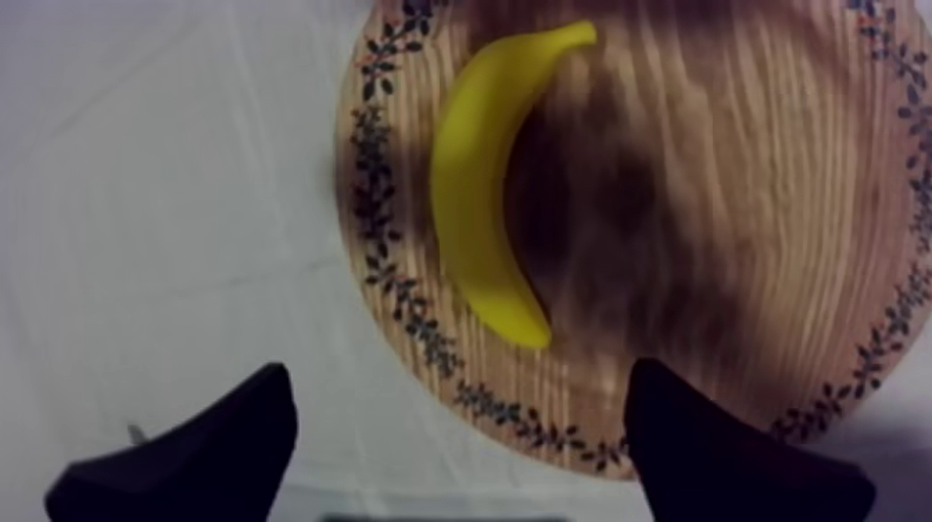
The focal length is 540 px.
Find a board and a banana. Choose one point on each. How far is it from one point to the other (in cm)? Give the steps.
Board: pixel (721, 208), depth ≈ 22.4 cm
Banana: pixel (479, 195), depth ≈ 22.3 cm
Offset in the image plane ≈ 10.9 cm
Depth offset = 22.4 − 22.3 = 0.1 cm
Straight-line distance = √(offset in the image plane² + depth offset²) = √(10.9² + 0.1²) = 10.9 cm
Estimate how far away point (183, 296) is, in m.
0.35
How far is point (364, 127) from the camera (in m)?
0.25
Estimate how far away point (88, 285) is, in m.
0.39
